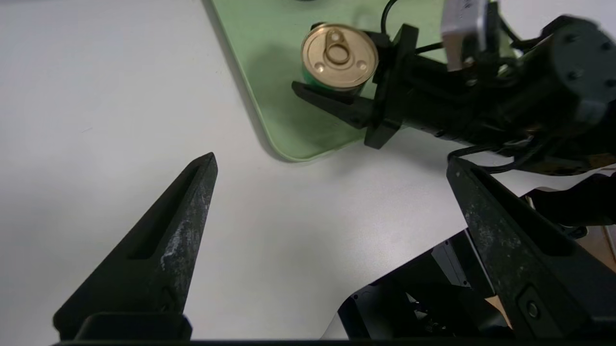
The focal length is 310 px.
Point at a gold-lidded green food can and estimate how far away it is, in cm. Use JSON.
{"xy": [339, 57], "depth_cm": 26.9}
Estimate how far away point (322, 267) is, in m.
0.31
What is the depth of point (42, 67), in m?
0.27
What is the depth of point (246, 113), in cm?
31.6
